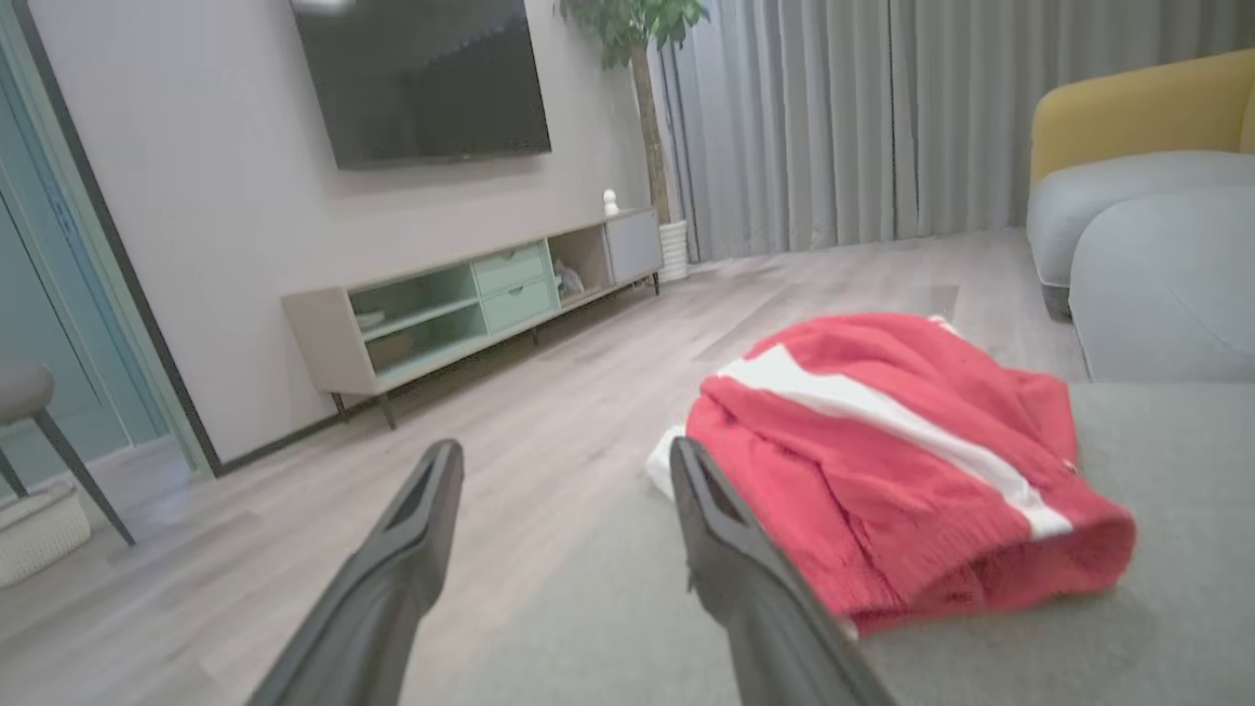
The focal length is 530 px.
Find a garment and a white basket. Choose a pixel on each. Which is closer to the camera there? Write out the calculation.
Garment: pixel (898, 466), depth: about 23.8 cm
White basket: pixel (17, 535), depth: about 133.0 cm
Depths: 23.8 < 133.0
Answer: garment
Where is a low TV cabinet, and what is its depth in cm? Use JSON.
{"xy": [477, 308], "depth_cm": 209.4}
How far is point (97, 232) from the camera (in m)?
1.440
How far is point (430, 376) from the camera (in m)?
2.442
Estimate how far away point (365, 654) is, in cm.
6.6
